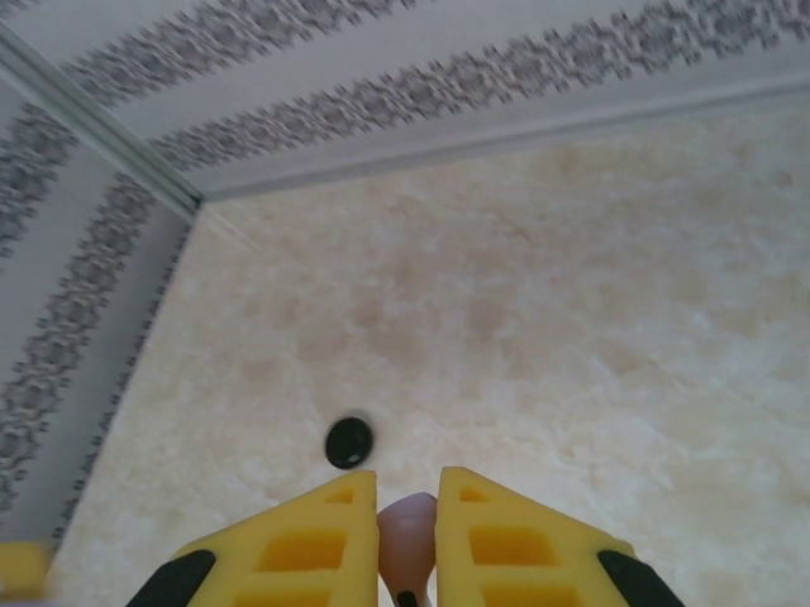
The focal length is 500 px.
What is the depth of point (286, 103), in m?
0.61
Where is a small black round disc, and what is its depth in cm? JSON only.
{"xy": [349, 439], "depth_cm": 46.0}
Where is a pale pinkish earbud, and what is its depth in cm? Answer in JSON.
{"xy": [406, 524], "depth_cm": 8.9}
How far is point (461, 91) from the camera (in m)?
0.55
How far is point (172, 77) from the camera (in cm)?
60.7
